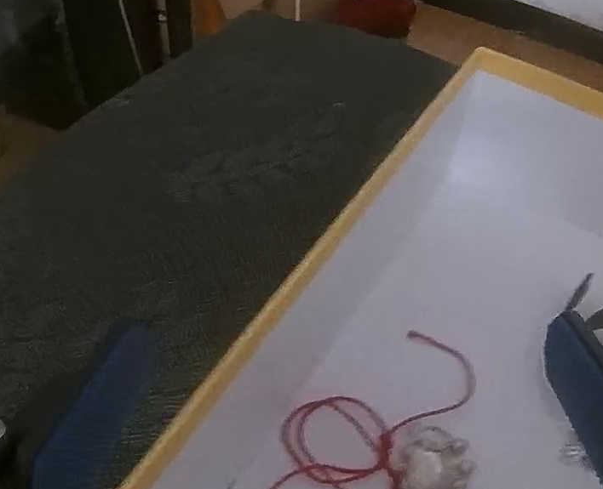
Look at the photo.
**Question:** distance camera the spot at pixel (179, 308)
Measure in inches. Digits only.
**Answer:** 11.8

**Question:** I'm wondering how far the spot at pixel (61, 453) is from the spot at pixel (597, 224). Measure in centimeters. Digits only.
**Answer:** 34.9

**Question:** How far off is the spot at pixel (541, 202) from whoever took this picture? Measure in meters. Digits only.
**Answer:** 0.339

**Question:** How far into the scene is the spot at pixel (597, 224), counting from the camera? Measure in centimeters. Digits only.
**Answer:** 32.2

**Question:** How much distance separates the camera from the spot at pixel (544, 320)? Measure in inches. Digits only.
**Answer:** 11.5

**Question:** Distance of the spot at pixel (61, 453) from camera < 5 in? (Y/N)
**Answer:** Y

